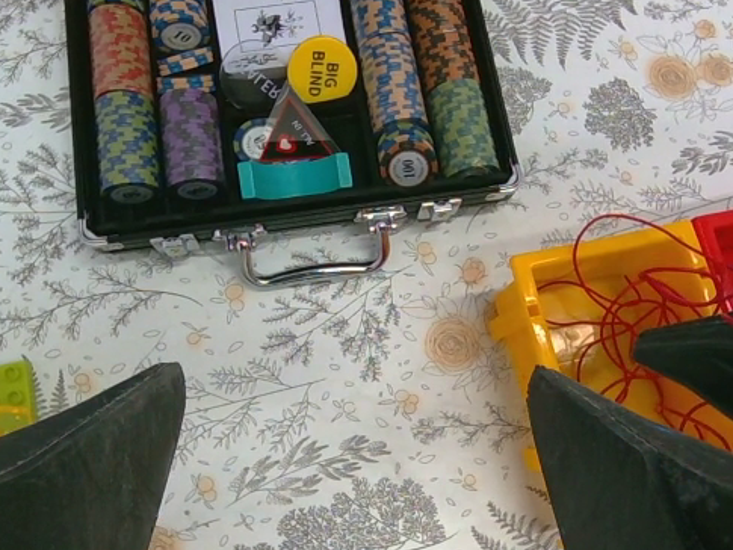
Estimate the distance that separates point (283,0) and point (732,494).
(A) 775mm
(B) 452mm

B

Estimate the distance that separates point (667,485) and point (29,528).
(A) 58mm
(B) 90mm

B

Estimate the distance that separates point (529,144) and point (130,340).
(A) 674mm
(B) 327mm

B

